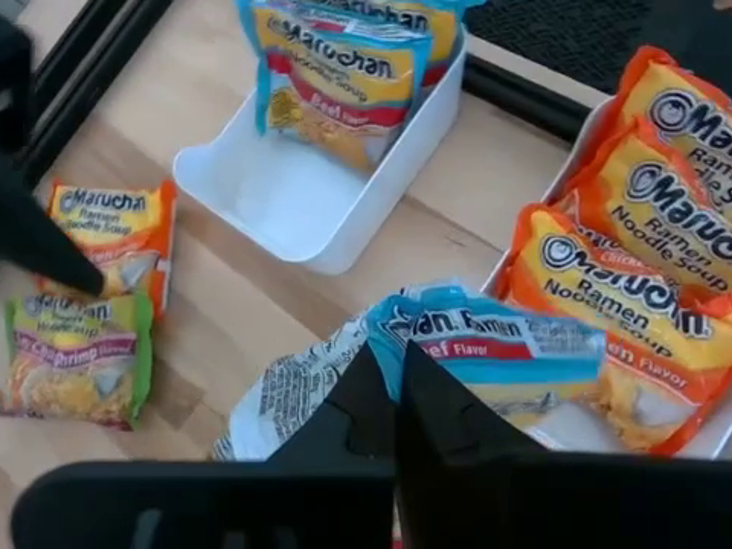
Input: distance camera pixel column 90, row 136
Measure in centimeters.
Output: 47.4 centimeters
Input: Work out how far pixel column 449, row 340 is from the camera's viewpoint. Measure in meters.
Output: 0.118 meters
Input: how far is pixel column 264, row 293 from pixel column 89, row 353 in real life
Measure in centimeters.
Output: 14.6 centimeters
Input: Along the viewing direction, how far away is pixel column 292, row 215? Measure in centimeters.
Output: 40.4 centimeters
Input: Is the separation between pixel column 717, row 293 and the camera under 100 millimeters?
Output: nope
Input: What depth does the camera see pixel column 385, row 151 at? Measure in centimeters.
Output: 35.6 centimeters
